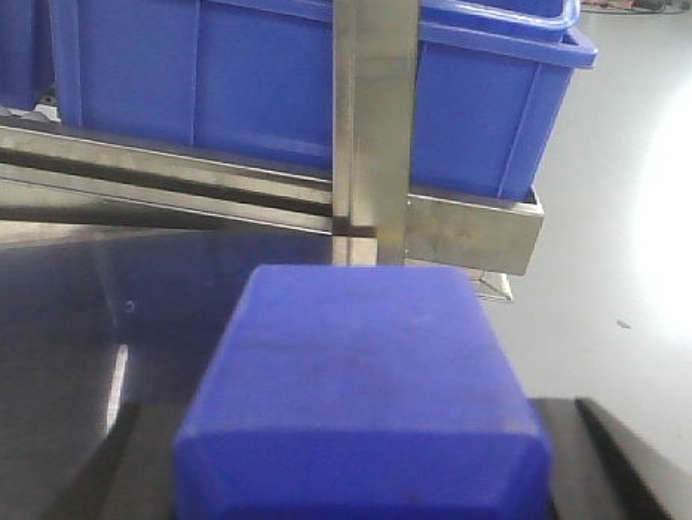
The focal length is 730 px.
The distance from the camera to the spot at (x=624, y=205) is 2.160 m.
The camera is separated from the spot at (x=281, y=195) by 0.651 m.
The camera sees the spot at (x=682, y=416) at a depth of 1.448 m.
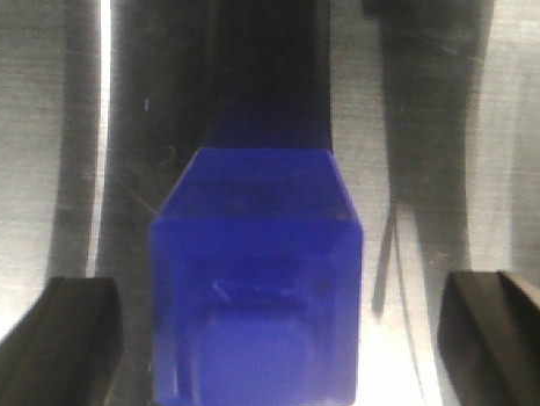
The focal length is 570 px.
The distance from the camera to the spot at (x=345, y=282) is 0.122 m.
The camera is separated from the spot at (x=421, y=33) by 0.175 m.
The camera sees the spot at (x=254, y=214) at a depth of 0.125 m.
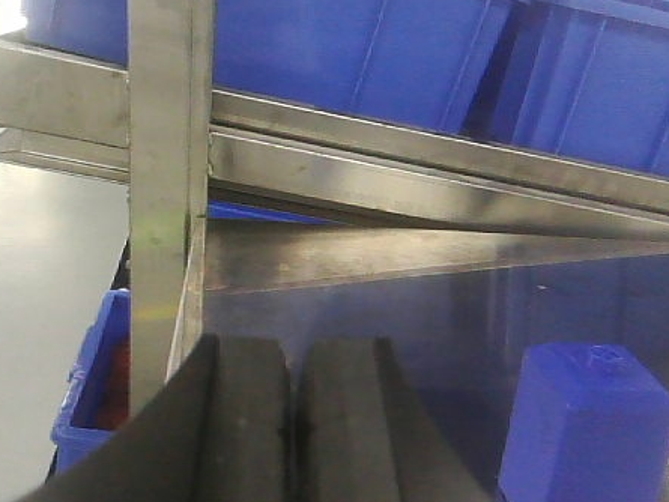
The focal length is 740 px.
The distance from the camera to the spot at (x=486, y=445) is 0.370 m.
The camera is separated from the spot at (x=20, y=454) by 1.343 m.
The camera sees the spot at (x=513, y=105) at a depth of 0.748 m.
